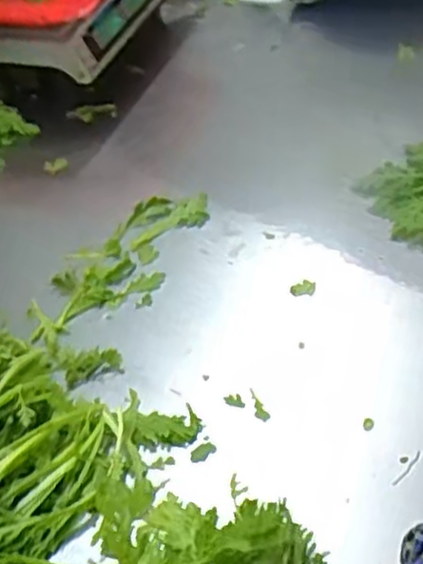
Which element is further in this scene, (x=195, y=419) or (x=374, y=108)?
(x=374, y=108)

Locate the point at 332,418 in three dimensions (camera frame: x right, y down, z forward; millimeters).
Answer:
(94, 106, 544)

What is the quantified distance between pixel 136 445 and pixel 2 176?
0.435m

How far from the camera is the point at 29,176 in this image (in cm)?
87.4

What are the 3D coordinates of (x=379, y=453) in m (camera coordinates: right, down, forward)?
(0.126, 0.128, 0.516)

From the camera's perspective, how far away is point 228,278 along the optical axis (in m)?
0.682

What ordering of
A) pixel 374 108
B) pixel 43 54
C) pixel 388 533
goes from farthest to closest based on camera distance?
pixel 374 108 > pixel 43 54 > pixel 388 533

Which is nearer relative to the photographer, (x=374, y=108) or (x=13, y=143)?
(x=13, y=143)

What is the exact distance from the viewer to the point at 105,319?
0.663 m

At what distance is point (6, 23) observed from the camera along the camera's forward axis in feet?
2.774

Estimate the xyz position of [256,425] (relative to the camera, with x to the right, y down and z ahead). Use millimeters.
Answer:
(35, 112, 549)

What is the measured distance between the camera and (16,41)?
0.869 m

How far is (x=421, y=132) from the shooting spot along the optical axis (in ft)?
3.533

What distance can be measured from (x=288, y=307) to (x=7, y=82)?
508 millimetres

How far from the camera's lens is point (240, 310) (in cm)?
64.9

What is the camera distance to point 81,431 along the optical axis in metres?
0.543

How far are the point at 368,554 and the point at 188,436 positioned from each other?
163mm

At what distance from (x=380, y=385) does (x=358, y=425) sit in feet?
0.140

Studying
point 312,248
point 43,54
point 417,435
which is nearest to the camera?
point 417,435

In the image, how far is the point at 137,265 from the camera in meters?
0.707

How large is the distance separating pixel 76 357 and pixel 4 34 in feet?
1.412

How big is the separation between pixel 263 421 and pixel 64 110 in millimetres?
538

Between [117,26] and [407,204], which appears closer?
[407,204]
